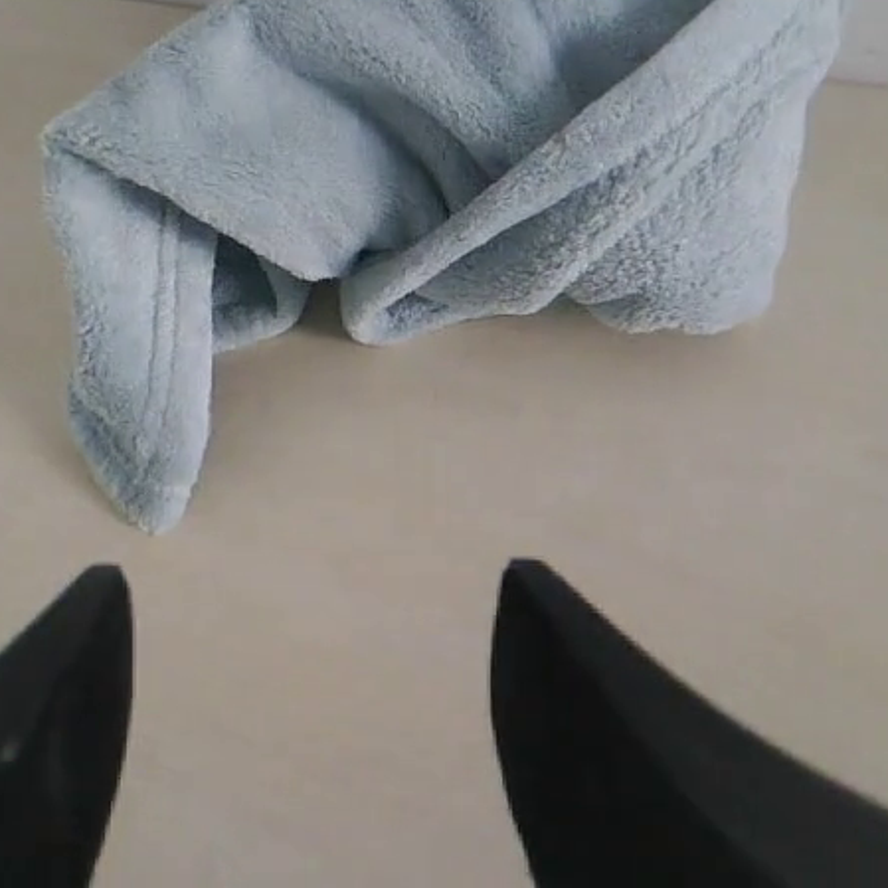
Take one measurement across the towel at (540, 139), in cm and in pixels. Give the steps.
Actual size ≈ 25.7 cm
Edges: (76, 305), (840, 33)
Apparent size = √((840 - 76)² + (305 - 33)²) = 811 px
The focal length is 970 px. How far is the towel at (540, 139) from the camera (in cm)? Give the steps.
Depth = focal length · actual size / apparent size = 970 · 25.7 / 811 = 30.7 cm
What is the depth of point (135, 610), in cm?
32.2
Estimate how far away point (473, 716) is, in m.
0.29
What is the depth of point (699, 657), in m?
0.29
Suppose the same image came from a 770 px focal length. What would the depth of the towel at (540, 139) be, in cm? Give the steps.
Depth = focal length · actual size / apparent size = 770 · 25.7 / 811 = 24.4 cm
